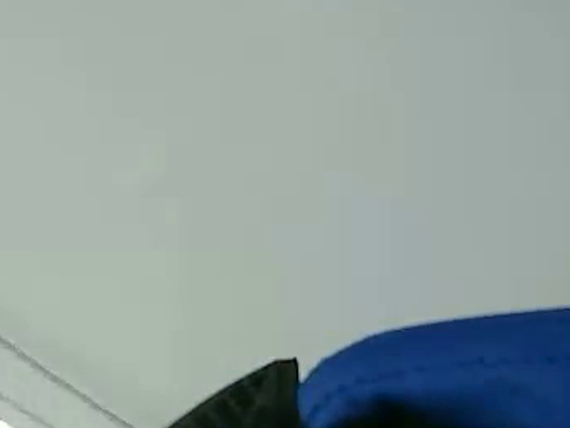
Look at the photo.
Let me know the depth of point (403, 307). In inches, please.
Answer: ~19.7 inches
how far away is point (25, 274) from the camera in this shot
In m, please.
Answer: ~0.545 meters
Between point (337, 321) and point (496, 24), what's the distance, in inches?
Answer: ~8.7 inches
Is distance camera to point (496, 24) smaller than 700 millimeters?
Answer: yes
